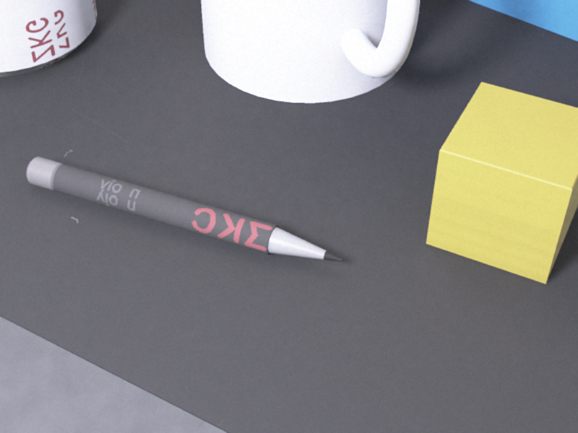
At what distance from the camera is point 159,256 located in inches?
11.23

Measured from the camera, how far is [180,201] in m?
0.290

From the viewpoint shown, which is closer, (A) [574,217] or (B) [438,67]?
(A) [574,217]

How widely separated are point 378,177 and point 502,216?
0.057 m

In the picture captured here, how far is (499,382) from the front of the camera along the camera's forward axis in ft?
0.821

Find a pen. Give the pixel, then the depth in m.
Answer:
(171, 210), 0.288 m

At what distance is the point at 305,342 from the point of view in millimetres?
260

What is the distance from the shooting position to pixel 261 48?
0.332 meters

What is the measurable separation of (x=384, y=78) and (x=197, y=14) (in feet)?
0.300

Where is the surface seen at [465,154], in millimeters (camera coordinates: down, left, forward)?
(-18, -50, 261)

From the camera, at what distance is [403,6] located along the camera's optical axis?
0.282 meters

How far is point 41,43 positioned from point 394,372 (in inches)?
7.47

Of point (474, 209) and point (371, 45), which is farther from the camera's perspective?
point (371, 45)

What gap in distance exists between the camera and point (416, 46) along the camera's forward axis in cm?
37.3

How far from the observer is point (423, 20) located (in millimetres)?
387

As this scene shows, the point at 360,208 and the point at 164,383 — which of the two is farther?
the point at 360,208

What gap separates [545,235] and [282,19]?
0.396 ft

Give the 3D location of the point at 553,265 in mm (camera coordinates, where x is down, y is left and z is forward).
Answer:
(15, -82, 282)
